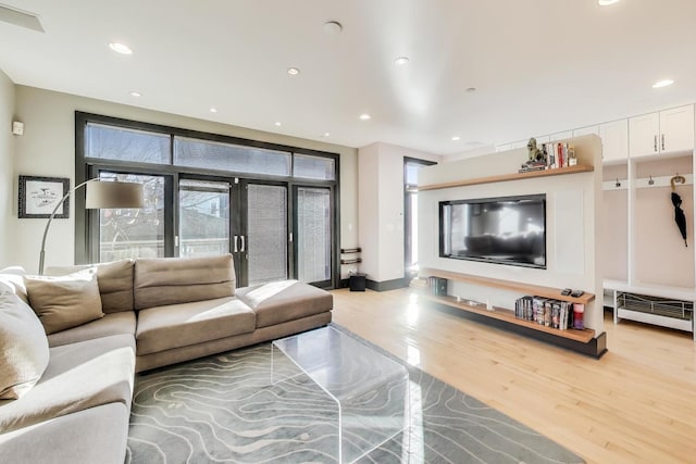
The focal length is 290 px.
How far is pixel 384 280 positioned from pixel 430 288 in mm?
1295

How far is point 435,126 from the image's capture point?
450cm

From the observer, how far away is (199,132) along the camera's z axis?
4.19 metres

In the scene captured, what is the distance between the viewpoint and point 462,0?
192 centimetres

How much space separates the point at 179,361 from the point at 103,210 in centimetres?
241

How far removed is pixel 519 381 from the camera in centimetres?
238

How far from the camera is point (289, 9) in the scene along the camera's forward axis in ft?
6.59

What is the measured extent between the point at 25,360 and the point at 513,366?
133 inches

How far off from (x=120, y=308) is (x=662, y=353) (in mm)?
5265

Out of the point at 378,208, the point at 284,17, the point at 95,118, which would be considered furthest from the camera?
the point at 378,208

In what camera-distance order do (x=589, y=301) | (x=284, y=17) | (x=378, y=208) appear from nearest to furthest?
1. (x=284, y=17)
2. (x=589, y=301)
3. (x=378, y=208)

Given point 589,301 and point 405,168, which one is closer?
point 589,301

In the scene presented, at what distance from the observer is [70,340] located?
6.80ft

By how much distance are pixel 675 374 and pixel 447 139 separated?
4122 mm

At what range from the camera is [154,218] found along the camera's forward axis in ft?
13.0

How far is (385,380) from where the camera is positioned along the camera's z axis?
195 cm

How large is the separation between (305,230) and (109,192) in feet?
9.96

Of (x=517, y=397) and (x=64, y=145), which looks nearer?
(x=517, y=397)

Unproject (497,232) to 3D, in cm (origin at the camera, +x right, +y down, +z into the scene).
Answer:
(189, 0, 369)

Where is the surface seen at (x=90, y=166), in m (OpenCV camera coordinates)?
(-3.12, -0.79, 3.53)

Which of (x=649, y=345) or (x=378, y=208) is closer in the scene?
(x=649, y=345)

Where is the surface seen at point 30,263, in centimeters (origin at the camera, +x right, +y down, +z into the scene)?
(-349, 35, 320)

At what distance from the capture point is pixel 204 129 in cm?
423
